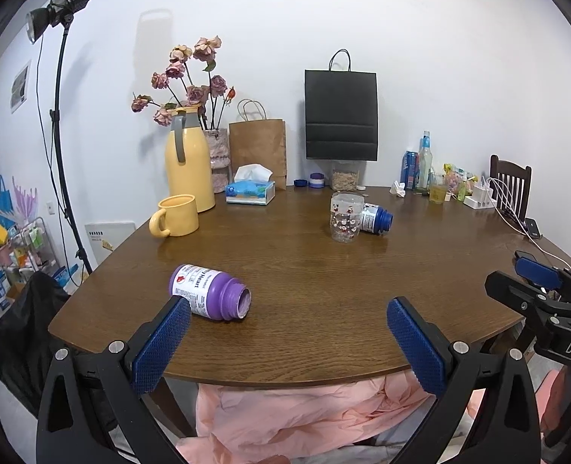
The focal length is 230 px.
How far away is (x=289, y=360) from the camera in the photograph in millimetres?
227

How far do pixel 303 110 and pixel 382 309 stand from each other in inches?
29.84

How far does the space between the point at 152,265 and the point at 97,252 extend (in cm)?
106.6

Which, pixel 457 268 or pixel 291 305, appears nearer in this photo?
pixel 291 305

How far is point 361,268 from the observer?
0.385m

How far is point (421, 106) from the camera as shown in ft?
2.492

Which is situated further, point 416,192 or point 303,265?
point 416,192

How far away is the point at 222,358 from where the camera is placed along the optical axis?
227 millimetres

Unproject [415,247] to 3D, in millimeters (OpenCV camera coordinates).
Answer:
(278, 34, 444)

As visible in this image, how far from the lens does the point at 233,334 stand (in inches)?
10.29

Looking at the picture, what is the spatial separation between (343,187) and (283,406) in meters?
0.751

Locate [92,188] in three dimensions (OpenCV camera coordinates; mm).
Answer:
(-1010, -224, 888)

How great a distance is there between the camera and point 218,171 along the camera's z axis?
796 millimetres

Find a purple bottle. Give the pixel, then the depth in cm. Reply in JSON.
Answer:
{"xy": [210, 292], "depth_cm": 25.8}

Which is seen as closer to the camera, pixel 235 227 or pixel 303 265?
pixel 303 265

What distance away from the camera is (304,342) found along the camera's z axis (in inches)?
9.87

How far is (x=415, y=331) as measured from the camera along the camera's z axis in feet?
0.251

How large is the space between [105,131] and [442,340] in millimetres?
1262
